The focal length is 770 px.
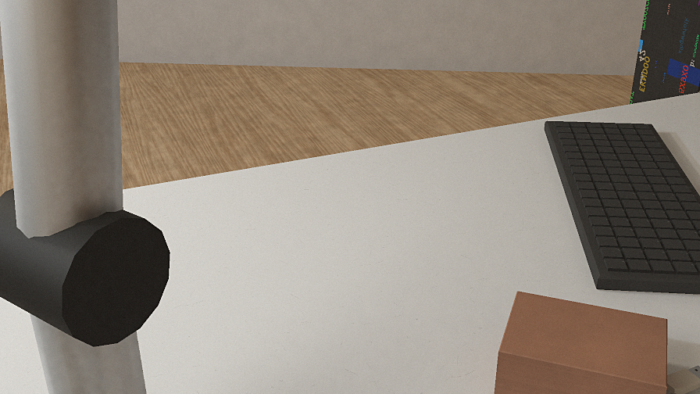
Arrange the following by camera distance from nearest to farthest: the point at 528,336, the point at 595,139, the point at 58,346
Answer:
1. the point at 58,346
2. the point at 528,336
3. the point at 595,139

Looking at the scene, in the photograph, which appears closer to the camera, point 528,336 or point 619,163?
point 528,336

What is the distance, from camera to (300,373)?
1.844 ft

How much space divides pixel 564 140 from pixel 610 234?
219 millimetres

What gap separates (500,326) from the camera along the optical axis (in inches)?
24.04

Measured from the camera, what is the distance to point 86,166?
0.35m

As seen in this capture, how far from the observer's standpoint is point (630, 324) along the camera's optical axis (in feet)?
1.78

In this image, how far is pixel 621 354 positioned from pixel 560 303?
2.53 inches

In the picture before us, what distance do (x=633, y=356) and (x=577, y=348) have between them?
3.5cm

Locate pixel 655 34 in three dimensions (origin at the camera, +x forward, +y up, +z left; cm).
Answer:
(153.2, 32.1, -60.3)

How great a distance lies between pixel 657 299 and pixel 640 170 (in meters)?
0.22

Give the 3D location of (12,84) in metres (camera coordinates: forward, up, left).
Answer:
(0.340, 0.050, 0.148)

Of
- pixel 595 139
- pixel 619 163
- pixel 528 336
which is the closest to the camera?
pixel 528 336

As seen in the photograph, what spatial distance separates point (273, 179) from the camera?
851 mm

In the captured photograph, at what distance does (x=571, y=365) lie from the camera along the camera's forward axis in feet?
1.65

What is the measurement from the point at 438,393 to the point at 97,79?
32.4 centimetres

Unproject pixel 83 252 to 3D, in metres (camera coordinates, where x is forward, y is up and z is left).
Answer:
(0.350, -0.025, 0.120)

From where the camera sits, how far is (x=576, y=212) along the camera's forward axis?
75.2 centimetres

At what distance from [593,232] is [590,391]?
23.7 centimetres

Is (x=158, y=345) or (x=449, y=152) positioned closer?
(x=158, y=345)

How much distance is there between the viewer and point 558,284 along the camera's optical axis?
2.172 feet

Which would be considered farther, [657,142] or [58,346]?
[657,142]

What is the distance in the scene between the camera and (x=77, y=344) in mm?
385
